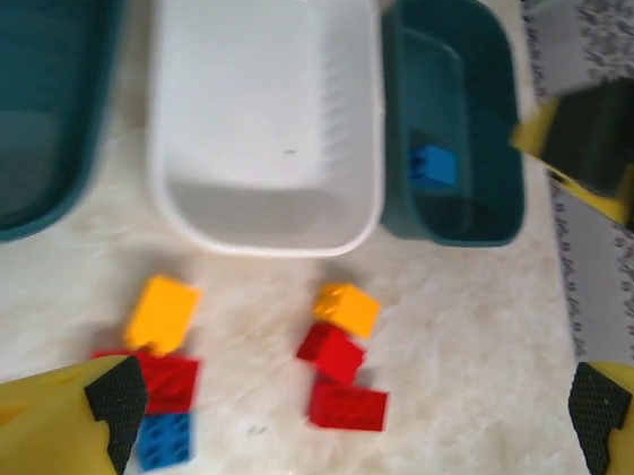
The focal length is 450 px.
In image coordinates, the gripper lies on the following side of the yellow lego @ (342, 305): right.
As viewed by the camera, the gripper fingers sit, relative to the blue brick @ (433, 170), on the left.
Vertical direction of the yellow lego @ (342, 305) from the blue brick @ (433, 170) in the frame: down
